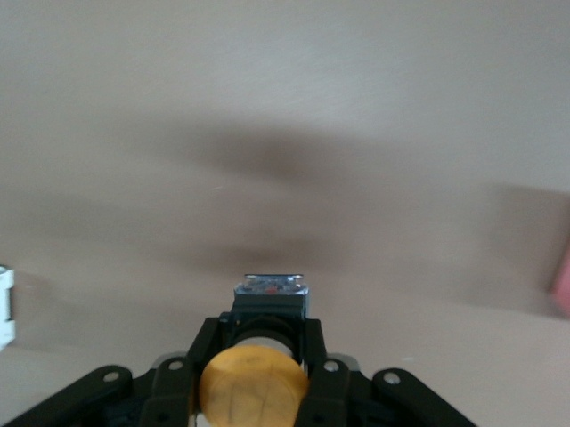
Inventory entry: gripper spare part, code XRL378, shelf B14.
What distance separates pixel [419, 41] from the camera? [m] Reply in plain English.
Pixel [419, 41] sits about 0.250m away.

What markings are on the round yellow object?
Faint darker lines

Camera distance of pixel [215, 282]? [m] Reply in plain English.
Maybe 0.301m.

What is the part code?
The part code is XRL378.

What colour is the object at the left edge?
The object at the left edge is white.

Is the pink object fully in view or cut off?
It is cut off by the right edge of the photo.

Looking at this photo, what's the depth of the spot at [254, 387]? [m] Reply in plain English.
Roughly 0.115m.

